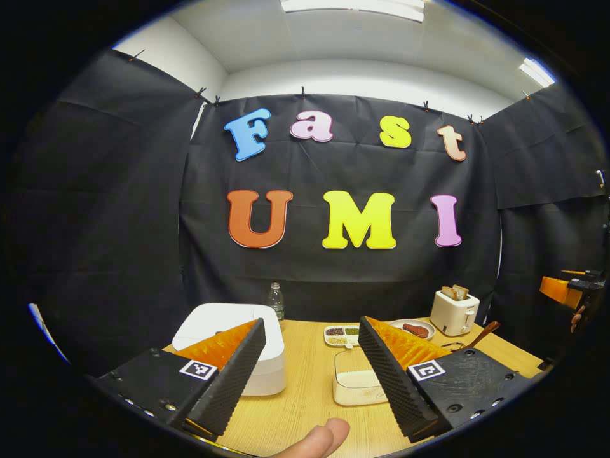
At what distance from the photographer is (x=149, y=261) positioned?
66.4 cm

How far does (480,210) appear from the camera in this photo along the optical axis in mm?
699

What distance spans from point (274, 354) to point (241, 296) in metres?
0.610

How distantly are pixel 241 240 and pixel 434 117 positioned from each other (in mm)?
1280

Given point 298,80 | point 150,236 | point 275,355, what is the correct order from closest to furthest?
1. point 275,355
2. point 150,236
3. point 298,80

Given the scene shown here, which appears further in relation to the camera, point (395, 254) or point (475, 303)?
point (395, 254)

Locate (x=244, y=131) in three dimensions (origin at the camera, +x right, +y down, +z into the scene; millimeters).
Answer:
(-327, -576, 917)

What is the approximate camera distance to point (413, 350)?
2.92 inches

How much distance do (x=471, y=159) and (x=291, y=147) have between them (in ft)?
3.073

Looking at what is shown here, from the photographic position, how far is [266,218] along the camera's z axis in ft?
2.913

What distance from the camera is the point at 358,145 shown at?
0.892 meters

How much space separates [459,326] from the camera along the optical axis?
44.7 cm

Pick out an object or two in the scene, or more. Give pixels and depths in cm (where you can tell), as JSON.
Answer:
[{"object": "shallow white rice dish", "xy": [353, 385], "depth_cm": 32.1}, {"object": "clear bottle", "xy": [276, 304]}, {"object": "white rice cooker", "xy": [268, 356], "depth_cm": 27.5}]

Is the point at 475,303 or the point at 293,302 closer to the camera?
the point at 475,303

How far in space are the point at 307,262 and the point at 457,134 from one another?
3.677 feet

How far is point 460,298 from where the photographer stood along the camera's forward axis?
491 millimetres

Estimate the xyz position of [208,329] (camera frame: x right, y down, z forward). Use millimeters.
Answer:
(-240, 270, 394)

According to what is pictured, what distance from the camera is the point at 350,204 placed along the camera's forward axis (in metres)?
0.875
